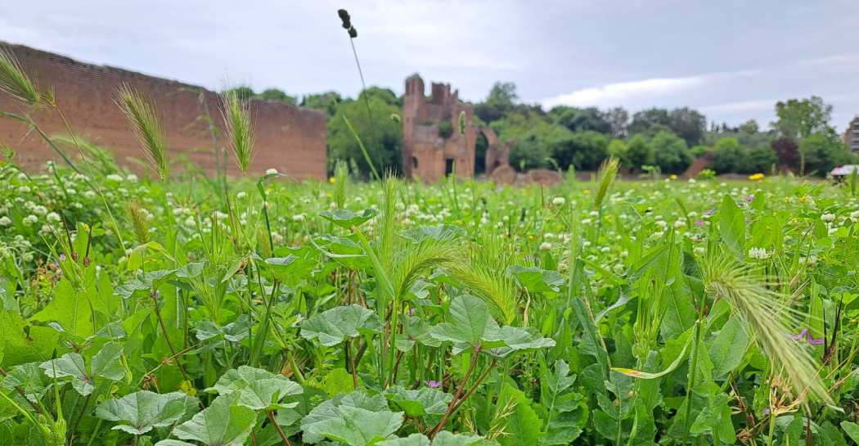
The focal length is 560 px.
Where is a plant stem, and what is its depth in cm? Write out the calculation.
Location: (456, 396)
Endpoints: (432, 439), (479, 348)
Apparent size = √((479 − 432)² + (439 − 348)²) = 102 px
Actual size ≈ 6.7 cm
Distance from the camera = focal length × actual size / apparent size = 560 × 6.7 / 102 = 36.8 cm
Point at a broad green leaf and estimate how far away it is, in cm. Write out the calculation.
Location: (256, 388)
Endpoints: (207, 389), (299, 393)
Apparent size = √((299 − 207)² + (393 − 389)²) = 92 px
Actual size ≈ 5.8 cm
Distance from the camera = focal length × actual size / apparent size = 560 × 5.8 / 92 = 35.3 cm
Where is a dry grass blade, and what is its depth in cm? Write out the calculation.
Location: (763, 321)
Endpoints: (714, 254), (829, 401)
Apparent size = √((829 − 714)² + (401 − 254)²) = 187 px
Actual size ≈ 10.0 cm
Distance from the camera = focal length × actual size / apparent size = 560 × 10.0 / 187 = 29.9 cm
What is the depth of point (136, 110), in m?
0.525
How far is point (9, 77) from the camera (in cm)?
52.4
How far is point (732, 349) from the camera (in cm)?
44.6
